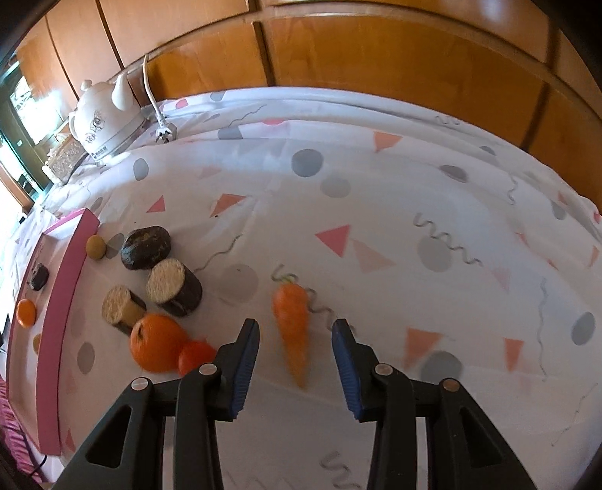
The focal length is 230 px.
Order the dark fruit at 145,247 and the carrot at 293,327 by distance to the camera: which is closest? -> the carrot
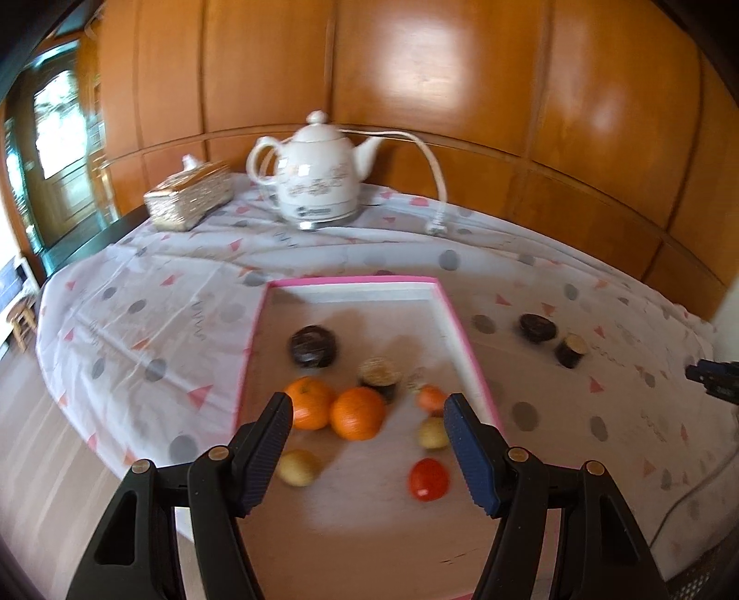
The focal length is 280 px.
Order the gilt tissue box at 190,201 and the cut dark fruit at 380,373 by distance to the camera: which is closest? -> the cut dark fruit
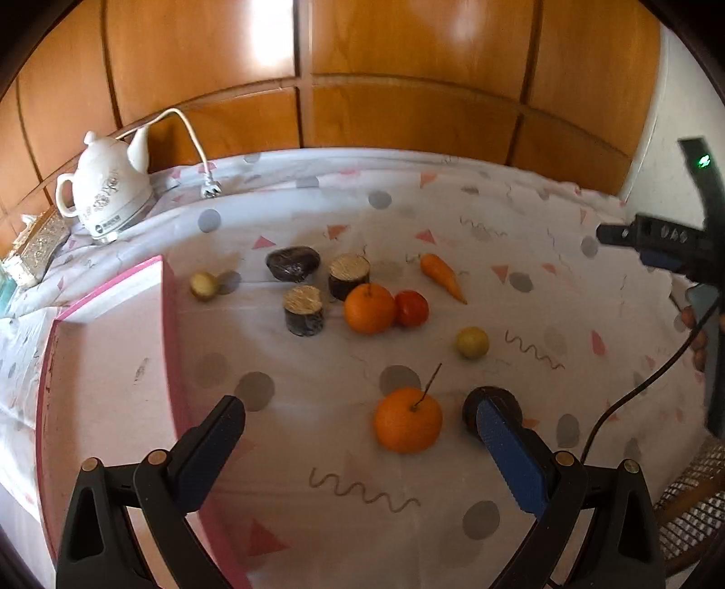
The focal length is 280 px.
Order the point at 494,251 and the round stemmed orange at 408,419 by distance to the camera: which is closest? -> the round stemmed orange at 408,419
